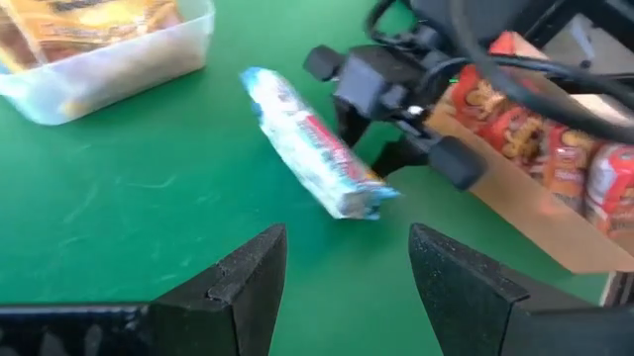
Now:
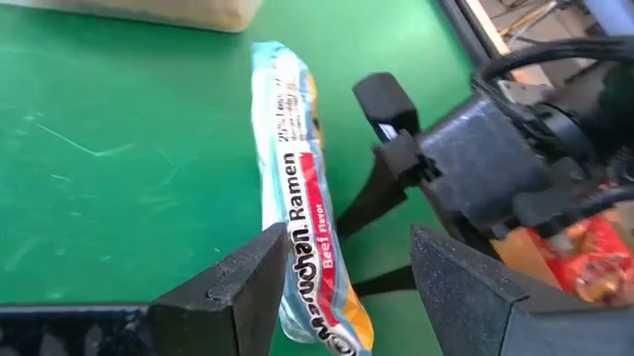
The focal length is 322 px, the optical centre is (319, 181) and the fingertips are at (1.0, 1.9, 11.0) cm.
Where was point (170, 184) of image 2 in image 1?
[212, 184]
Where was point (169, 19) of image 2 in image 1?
[157, 82]
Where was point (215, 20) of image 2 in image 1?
[185, 67]
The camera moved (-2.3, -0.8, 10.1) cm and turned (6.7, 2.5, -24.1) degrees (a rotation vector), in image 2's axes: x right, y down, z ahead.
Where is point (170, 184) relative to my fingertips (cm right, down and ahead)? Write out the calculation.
In image 1: (212, 184)
Lens distortion: small
Without the rotation = (212, 184) rotated by (-6.7, -2.5, 24.1) degrees = (197, 173)
Parallax in x = 197 - 170 = 27 px
Pixels from centre = 197 - 319 = -122 px
Depth = (focal length * move right - pixels from centre * move ahead) / parallax = (322 * (-2.3) - (-122) * 10.1) / 27 = (-740.6 - (-1232.2)) / 27 = 491.6 / 27 = 18.2 cm
Right of the camera = (x - centre x) * depth / focal length = (170 - 319) * 18.2 / 322 = -8.4 cm
Down from the camera = (y - centre y) * depth / focal length = (184 - 181) * 18.2 / 322 = 0.2 cm
From the fingertips = (right, down, depth) - fingertips = (-8.4, 0.2, 18.2) - (1.0, 1.9, 11.0) = (-9.4, -1.7, 7.2) cm
Is that point where the fingertips would close? no
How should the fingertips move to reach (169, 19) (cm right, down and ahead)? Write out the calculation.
In image 1: (157, 82)
Lens distortion: small
Without the rotation = (157, 82) rotated by (-6.7, -2.5, 24.1) degrees = (193, 61)
Parallax in y = 61 - 19 = 42 px
Pixels from centre = 61 - 181 = -120 px
Depth = (focal length * move down - pixels from centre * move ahead) / parallax = (322 * (-0.8) - (-120) * 10.1) / 42 = (-257.6 - (-1212)) / 42 = 954.4 / 42 = 22.7 cm
Right of the camera: about -10.7 cm
Down from the camera: about -11.6 cm
From the fingertips = (right, down, depth) - fingertips = (-10.7, -11.6, 22.7) - (1.0, 1.9, 11.0) = (-11.7, -13.5, 11.7) cm
Is that point where the fingertips would close? no
